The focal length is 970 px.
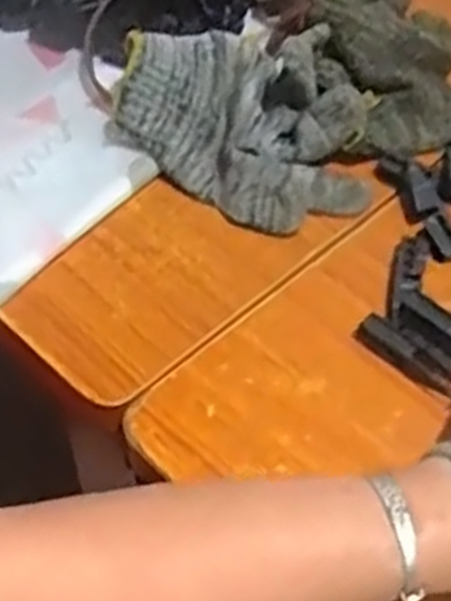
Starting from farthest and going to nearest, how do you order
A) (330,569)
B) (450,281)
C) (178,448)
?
(450,281) > (178,448) > (330,569)

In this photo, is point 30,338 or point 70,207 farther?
point 70,207

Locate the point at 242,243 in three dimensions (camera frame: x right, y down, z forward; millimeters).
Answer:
(10, -32, 555)

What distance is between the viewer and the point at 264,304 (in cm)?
53.0

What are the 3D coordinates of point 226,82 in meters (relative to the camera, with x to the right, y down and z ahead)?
(0.001, -0.130, 0.587)

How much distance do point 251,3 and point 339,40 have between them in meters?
0.094

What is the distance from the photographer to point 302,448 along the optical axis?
48.0cm

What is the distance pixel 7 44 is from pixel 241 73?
17.3cm

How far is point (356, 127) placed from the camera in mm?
572

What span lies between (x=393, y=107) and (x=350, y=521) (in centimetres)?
32.4

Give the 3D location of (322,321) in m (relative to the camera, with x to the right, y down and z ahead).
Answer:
(0.053, 0.011, 0.519)

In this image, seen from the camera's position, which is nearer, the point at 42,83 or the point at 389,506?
the point at 389,506

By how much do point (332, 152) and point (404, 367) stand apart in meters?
0.149

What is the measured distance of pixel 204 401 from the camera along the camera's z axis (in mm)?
493

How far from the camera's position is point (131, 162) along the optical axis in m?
0.581

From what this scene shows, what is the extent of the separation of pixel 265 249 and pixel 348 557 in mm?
234

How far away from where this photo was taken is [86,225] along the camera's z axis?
56.0cm

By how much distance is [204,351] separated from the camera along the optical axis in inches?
20.07

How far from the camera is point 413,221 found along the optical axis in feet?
1.836

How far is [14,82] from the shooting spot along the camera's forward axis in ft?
2.068

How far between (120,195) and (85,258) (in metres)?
0.050

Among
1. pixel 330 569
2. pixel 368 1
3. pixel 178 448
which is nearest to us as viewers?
pixel 330 569
